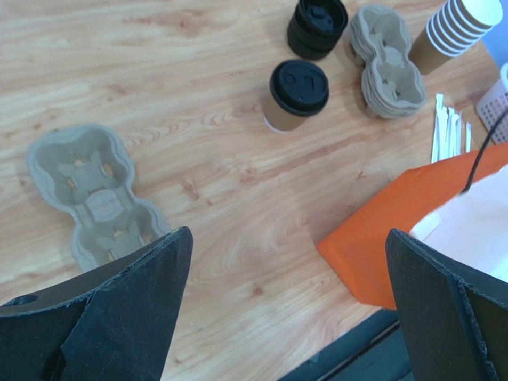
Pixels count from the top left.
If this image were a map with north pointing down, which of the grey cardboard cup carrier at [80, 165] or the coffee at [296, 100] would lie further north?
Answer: the grey cardboard cup carrier
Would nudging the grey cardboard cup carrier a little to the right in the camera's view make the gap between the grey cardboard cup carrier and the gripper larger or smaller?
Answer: smaller
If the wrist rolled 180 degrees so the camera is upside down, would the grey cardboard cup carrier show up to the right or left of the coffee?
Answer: right
